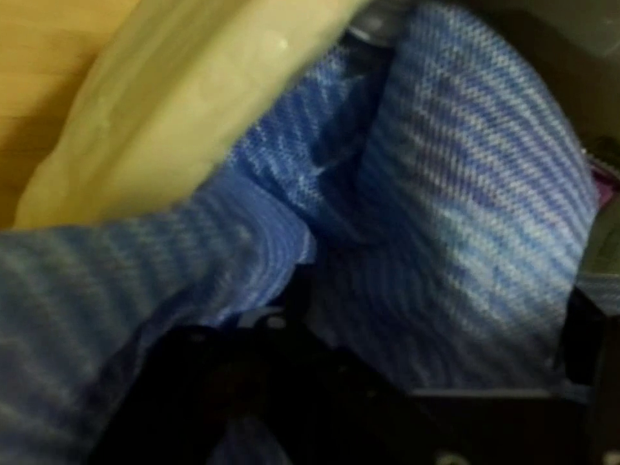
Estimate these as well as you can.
<question>What's the distance to the surface at (210, 26) from the camera position?
[a] 9.0 cm
[b] 17.5 cm</question>
<answer>a</answer>
<question>Measure how far the surface at (210, 26) and the surface at (452, 248) are from each other.
[a] 7.5 cm
[b] 2.3 cm
[c] 4.2 cm</question>
<answer>a</answer>
<question>Between the surface at (188, 124) and the surface at (539, 353), what's the distance?
[a] 18.8 cm
[b] 10.7 cm</question>
<answer>b</answer>
<question>Is the surface at (452, 248) further back in the scene than the surface at (151, 101)?
[a] Yes
[b] No</question>
<answer>a</answer>
<question>Quick sanity check: the surface at (383, 294) more than 20 cm out from the camera?
[a] Yes
[b] No</question>
<answer>b</answer>
